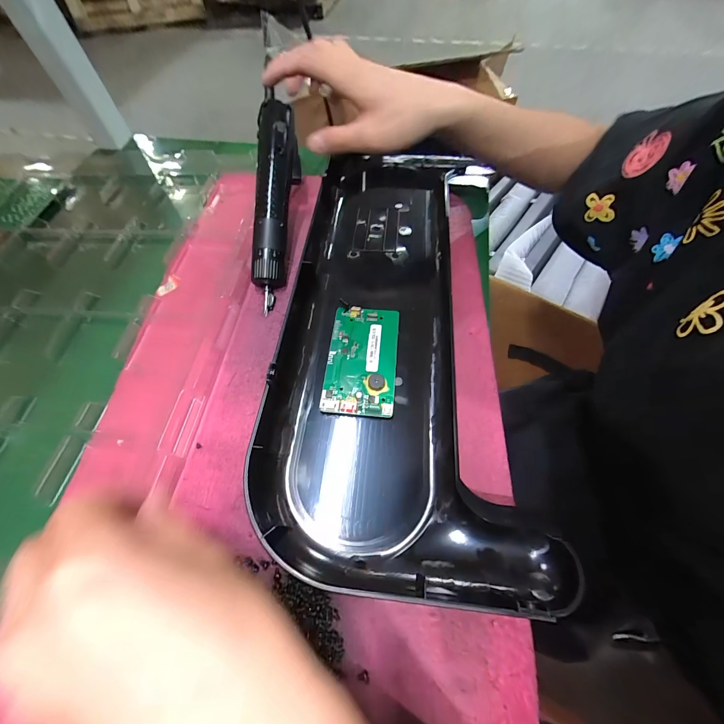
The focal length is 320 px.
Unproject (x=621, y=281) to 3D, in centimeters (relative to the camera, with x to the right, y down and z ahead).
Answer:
(25.4, -7.9, 31.8)

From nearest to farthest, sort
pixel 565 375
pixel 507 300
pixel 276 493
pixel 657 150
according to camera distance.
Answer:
pixel 276 493 → pixel 657 150 → pixel 565 375 → pixel 507 300

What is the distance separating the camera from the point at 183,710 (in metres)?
0.093

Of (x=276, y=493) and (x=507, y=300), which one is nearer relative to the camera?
(x=276, y=493)

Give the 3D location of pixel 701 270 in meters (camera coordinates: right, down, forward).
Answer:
(0.237, -0.064, 0.227)

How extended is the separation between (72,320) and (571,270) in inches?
33.67

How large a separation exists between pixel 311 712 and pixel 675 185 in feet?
1.305

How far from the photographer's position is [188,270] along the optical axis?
364mm

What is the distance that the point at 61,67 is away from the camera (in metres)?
0.424

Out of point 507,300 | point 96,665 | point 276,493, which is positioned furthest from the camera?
point 507,300

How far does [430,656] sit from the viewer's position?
0.638ft

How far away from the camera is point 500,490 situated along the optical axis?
238mm

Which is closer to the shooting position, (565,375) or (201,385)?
(201,385)

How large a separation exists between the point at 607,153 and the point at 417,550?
38.5 cm

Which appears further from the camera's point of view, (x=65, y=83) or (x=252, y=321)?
(x=65, y=83)

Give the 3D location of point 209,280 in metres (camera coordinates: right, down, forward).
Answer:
(-0.165, -0.089, 0.352)

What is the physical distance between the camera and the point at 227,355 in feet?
0.996

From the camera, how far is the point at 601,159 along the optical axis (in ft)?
1.012

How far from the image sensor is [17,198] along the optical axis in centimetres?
43.4

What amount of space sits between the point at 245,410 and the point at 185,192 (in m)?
0.355

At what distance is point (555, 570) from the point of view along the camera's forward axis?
200 mm

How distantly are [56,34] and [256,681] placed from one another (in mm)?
678

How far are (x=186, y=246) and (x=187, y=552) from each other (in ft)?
1.150
